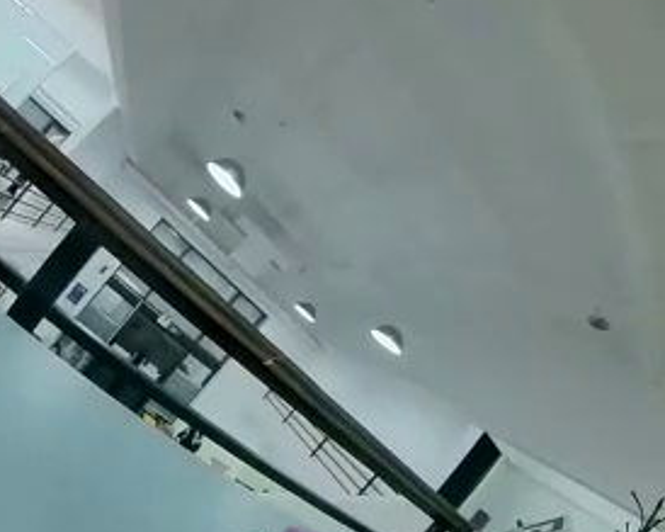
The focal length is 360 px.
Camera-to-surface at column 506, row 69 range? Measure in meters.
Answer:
2.60 m
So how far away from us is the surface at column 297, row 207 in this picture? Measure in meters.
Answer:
5.42 m
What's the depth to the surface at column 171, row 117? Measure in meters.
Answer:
4.89 m
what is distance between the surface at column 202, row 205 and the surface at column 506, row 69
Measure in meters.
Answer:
5.39 m
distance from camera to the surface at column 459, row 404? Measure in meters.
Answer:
5.26 m
